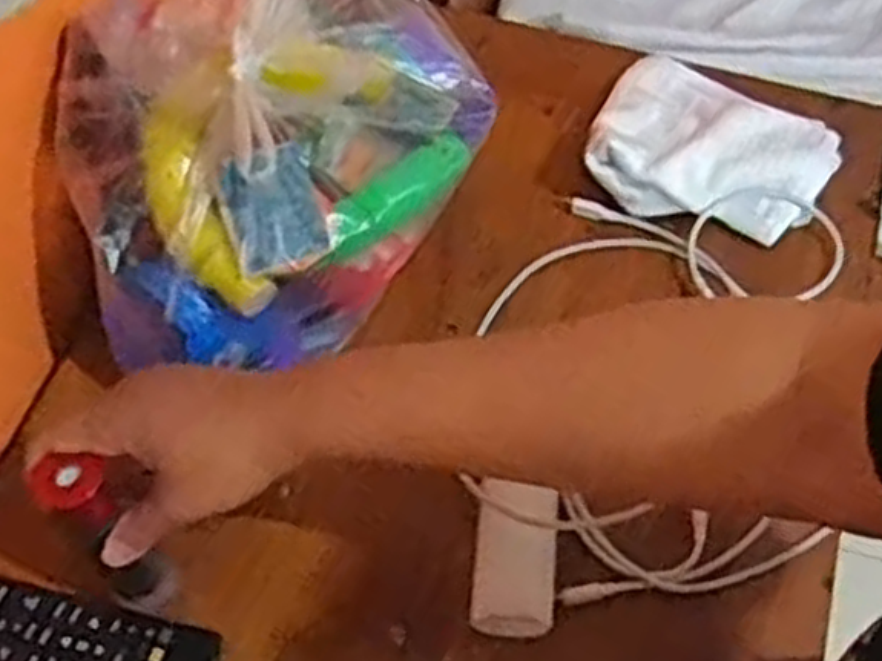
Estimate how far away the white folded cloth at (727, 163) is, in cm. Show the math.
Opposite edges: (596, 115), (817, 207)
Physical span ~ 15.1 cm
Span in pixels = sqrt((817 - 596)**2 + (207 - 115)**2) = 239 px
Focal length ~ 1100 px
Distance = focal length * physical span / span in pixels = 1100 * 15.1 / 239 = 69.5 cm
